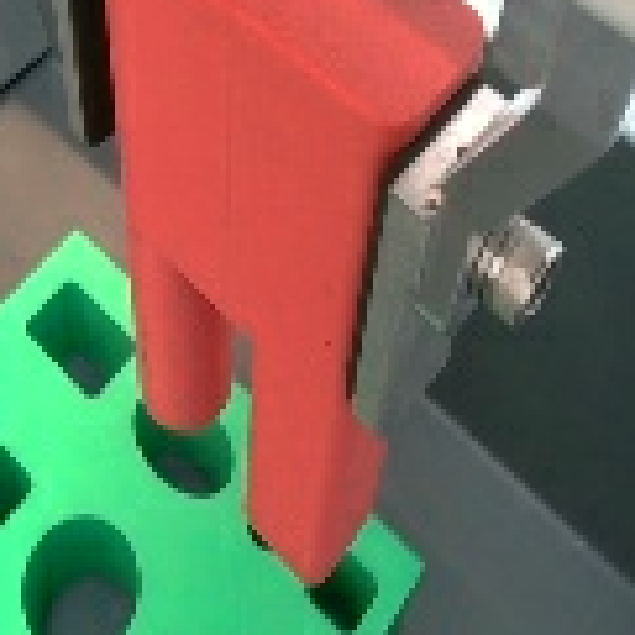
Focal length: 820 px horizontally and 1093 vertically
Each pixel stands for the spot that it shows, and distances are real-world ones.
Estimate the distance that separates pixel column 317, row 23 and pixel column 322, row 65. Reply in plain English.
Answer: The Euclidean distance from pixel column 317, row 23 to pixel column 322, row 65 measures 6 mm.
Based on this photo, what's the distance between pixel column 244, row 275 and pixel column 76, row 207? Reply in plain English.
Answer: Measured point to point, pixel column 244, row 275 and pixel column 76, row 207 are 401 mm apart.
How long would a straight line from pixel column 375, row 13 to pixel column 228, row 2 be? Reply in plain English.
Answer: The estimated distance from pixel column 228, row 2 to pixel column 375, row 13 is 21 mm.
